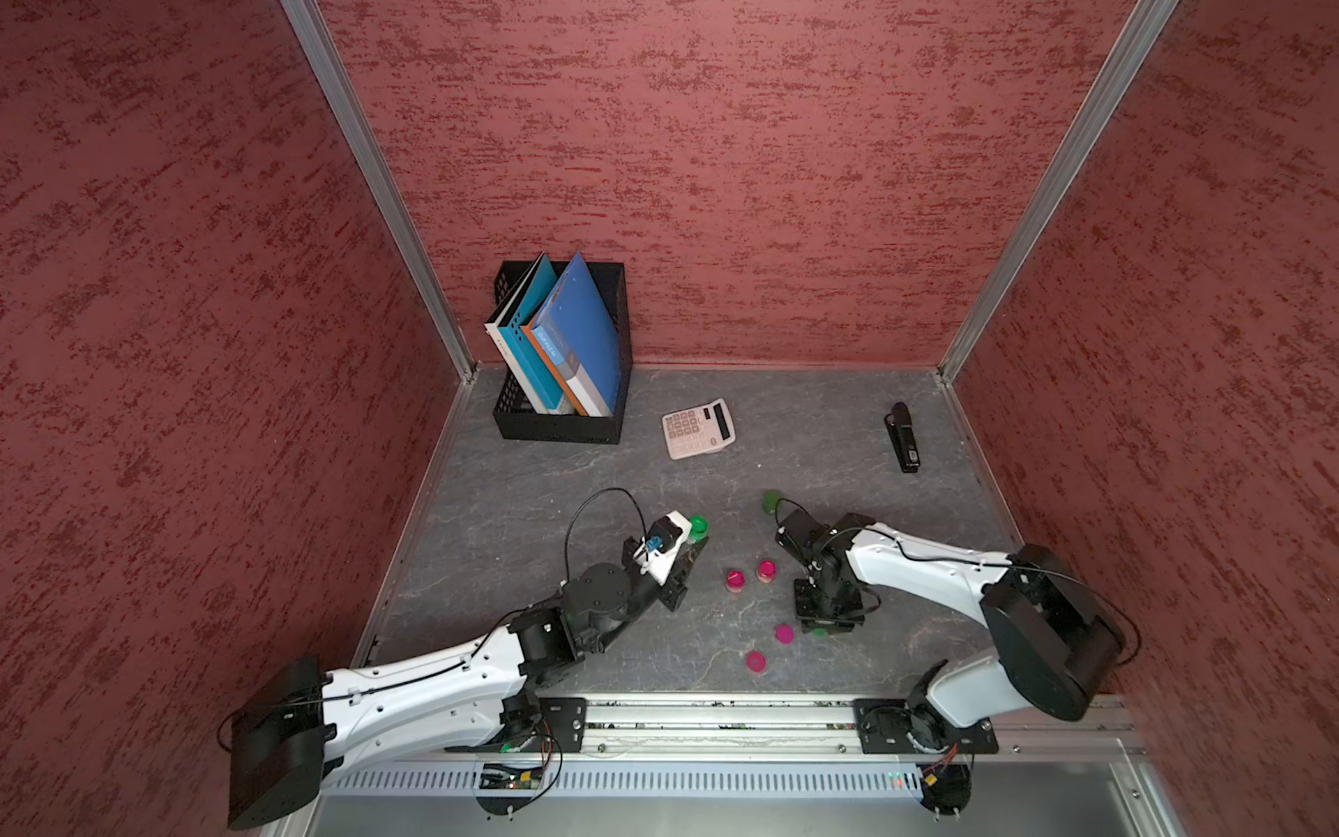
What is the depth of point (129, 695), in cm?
51.6
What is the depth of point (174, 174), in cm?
55.2
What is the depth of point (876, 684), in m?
0.80
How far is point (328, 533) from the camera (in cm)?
79.1
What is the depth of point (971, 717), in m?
0.60
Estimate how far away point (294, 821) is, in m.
0.69
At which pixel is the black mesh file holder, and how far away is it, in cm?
(515, 409), 113.7 cm
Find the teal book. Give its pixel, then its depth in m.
(540, 280), 0.964 m
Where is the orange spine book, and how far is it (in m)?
(528, 330), 0.878 m
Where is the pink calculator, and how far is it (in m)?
(708, 427), 1.087 m
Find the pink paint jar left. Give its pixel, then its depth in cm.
(736, 581), 88.3 cm
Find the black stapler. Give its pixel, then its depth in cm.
(897, 423), 109.7 cm
